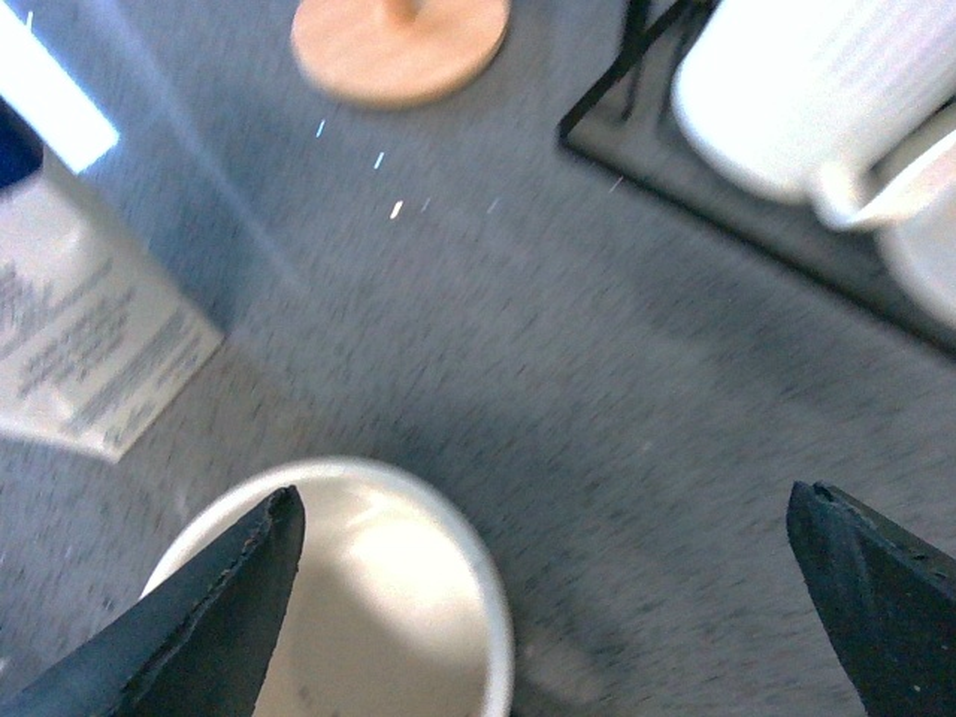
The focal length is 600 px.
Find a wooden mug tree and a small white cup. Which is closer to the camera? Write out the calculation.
Wooden mug tree: at (377, 53), depth ≈ 36.3 cm
Small white cup: at (396, 628), depth ≈ 22.8 cm
Compare the depths: 22.8 < 36.3
Answer: small white cup
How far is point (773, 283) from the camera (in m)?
0.282
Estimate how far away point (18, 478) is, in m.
0.269
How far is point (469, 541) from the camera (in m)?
0.167
